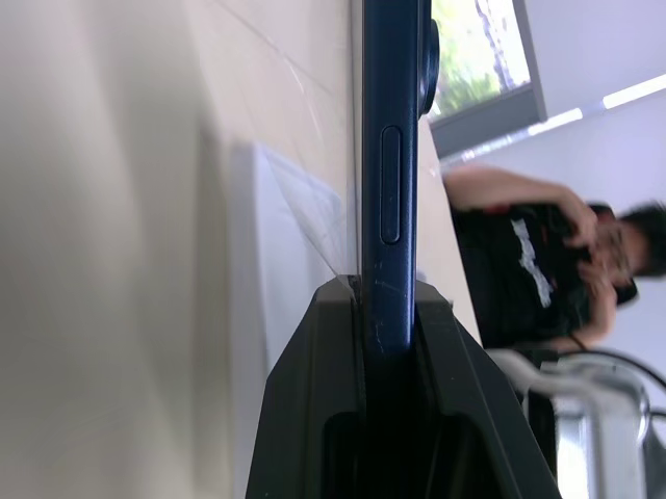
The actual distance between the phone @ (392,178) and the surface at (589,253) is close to 109.0 centimeters.
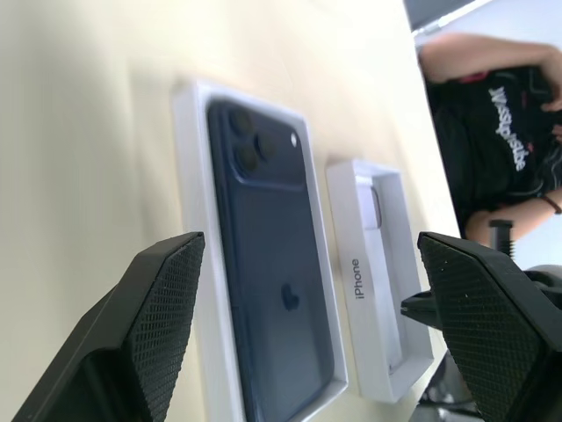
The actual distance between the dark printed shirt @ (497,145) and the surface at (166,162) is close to 93.3 centimeters.
